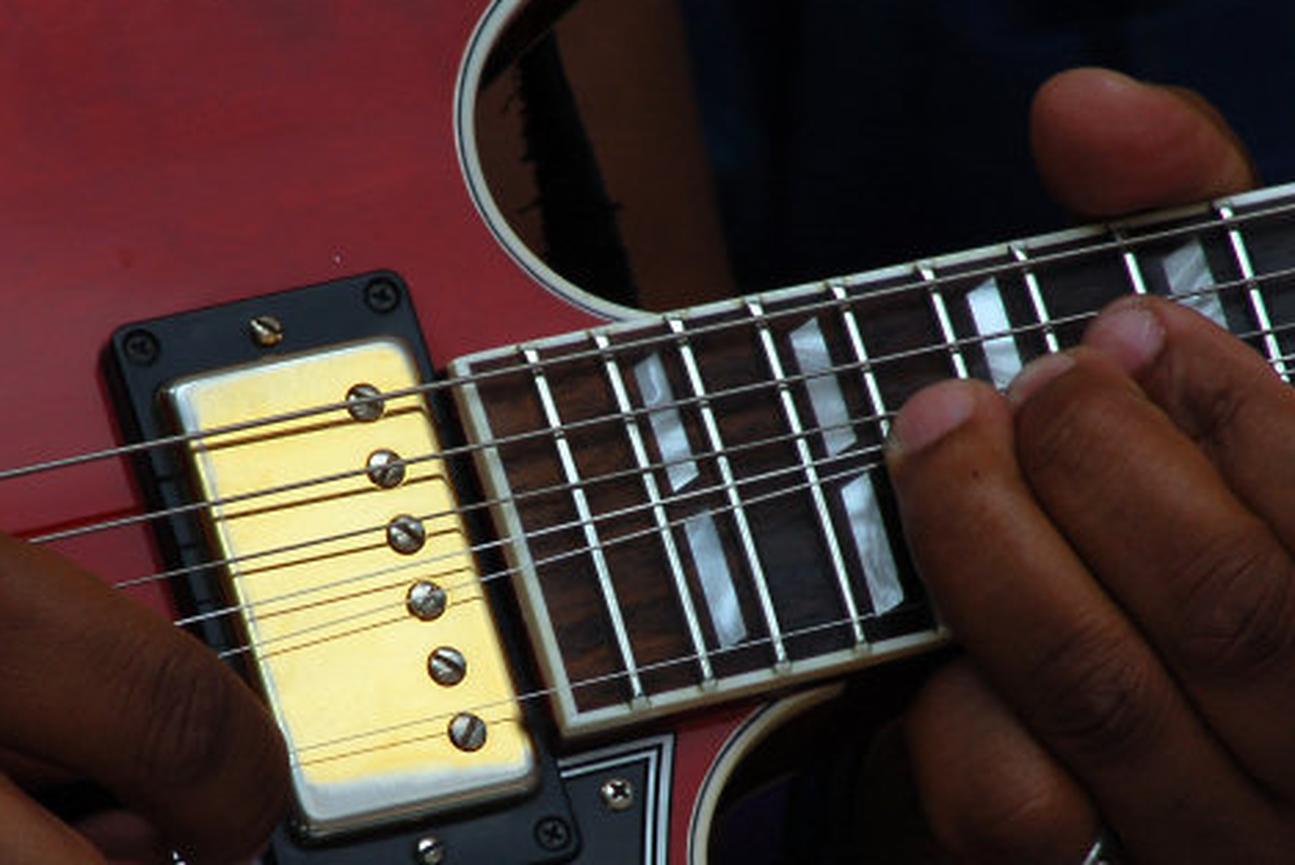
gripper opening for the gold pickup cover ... 3 cm
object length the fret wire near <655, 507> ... 5 cm
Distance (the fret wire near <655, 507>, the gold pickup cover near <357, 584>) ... 5 cm
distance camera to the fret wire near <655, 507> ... 43 cm
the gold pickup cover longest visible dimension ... 7 cm
